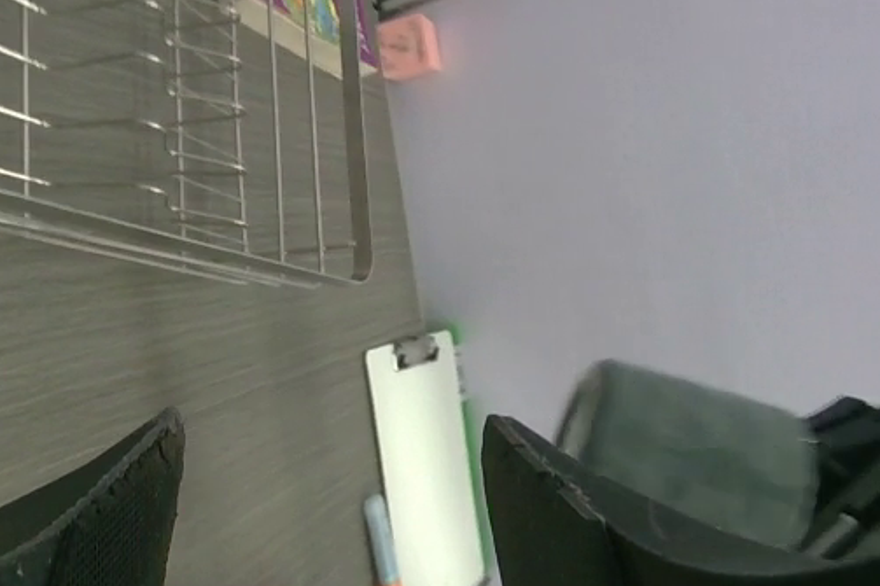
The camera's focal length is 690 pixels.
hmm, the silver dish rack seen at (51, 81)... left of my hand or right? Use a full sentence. The lateral correction needed for the silver dish rack is to the left.
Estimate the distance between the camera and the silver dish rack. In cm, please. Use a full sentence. The camera sees the silver dish rack at a depth of 37.6 centimetres.
